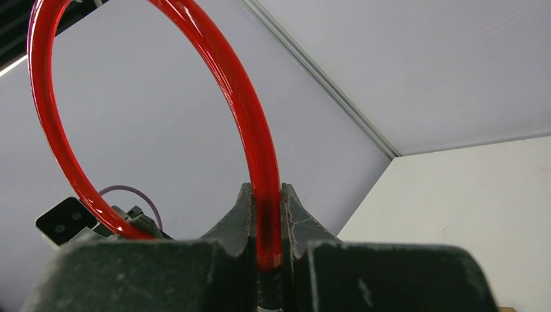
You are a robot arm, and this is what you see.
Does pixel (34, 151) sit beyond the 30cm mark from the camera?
Yes
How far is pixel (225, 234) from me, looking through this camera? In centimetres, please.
8.1cm
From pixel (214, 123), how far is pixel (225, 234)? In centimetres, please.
74.6cm
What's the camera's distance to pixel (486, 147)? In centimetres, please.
63.3cm
